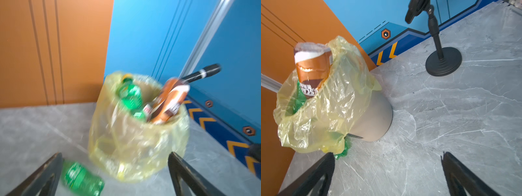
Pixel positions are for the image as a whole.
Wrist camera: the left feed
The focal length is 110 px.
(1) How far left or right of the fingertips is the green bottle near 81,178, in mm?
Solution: Left 87 mm
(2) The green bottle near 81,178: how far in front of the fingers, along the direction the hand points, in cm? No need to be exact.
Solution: 11 cm
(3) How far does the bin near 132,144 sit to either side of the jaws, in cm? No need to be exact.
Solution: Right 3 cm
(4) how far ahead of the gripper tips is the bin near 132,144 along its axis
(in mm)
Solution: 87 mm
